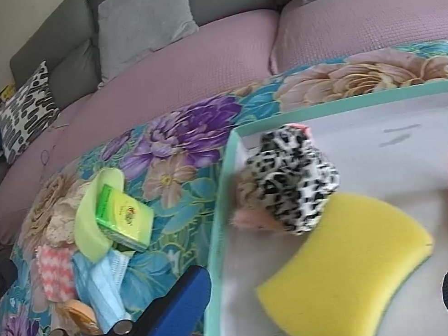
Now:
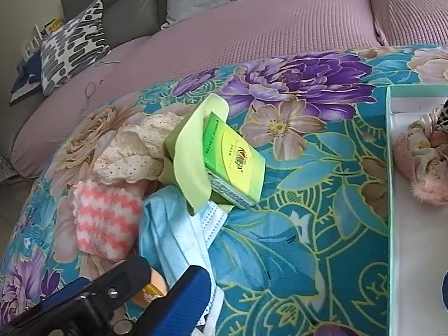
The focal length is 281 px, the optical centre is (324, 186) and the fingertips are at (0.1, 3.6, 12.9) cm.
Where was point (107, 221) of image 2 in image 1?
[60, 274]
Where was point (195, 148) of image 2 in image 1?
[90, 216]
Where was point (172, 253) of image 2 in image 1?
[93, 292]
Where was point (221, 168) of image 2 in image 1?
[115, 226]
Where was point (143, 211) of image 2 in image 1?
[72, 264]
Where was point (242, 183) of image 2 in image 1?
[132, 233]
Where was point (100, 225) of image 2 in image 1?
[57, 278]
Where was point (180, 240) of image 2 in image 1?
[96, 282]
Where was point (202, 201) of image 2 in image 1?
[103, 252]
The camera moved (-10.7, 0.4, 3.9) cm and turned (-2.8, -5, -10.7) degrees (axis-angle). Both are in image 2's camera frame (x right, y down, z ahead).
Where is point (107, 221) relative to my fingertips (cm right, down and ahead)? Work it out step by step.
Match in image 1: (60, 274)
Lens distortion: too large to triangulate
Depth ~ 19.2 cm
Right of the camera ~ -19.2 cm
Down from the camera ~ 3.1 cm
Offset = (right, down, depth) - fingertips = (-19.2, 3.1, 19.2) - (0.1, 3.6, 12.9) = (-19.3, -0.5, 6.3) cm
Would closing now pinch that exact spot? no
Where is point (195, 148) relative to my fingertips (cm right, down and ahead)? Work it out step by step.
Match in image 1: (90, 216)
Lens distortion: too large to triangulate
Depth ~ 15.3 cm
Right of the camera ~ -7.6 cm
Down from the camera ~ -2.2 cm
Offset = (right, down, depth) - fingertips = (-7.6, -2.2, 15.3) - (0.1, 3.6, 12.9) = (-7.7, -5.8, 2.4) cm
Would closing now pinch that exact spot? no
